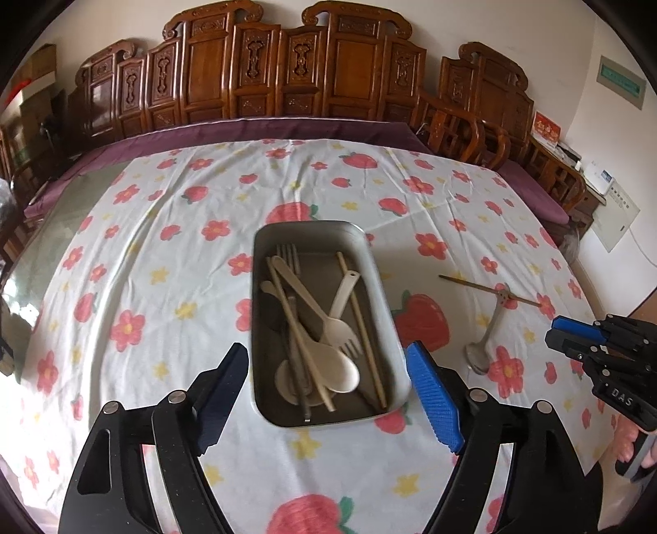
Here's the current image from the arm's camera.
Could you figure out which of the point at (155,225) and the point at (427,321) is farther away?
A. the point at (155,225)
B. the point at (427,321)
A. the point at (155,225)
Give me the range from the camera to the point at (433,150).
A. 899 mm
B. 3550 mm
C. 1786 mm
D. 452 mm
A. 899 mm
What distance separates the point at (339,160) from the camera?
A. 1031 mm
B. 494 mm
B. 494 mm
Tell me the distance from the viewpoint to the point at (319,279).
A. 196 mm
B. 300 mm
B. 300 mm
Okay, the point at (301,415) versus the point at (331,230): which one's closer to the camera?
A. the point at (301,415)
B. the point at (331,230)
A. the point at (301,415)
